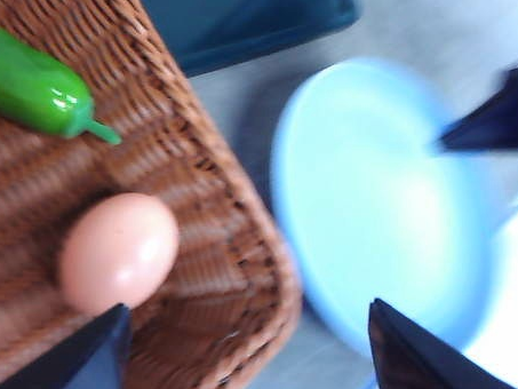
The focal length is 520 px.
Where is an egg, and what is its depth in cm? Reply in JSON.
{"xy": [119, 252], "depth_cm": 20.8}
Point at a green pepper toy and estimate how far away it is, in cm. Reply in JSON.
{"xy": [22, 84], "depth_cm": 21.7}
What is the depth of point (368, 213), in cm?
37.9
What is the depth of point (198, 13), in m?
0.34
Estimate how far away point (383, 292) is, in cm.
36.0
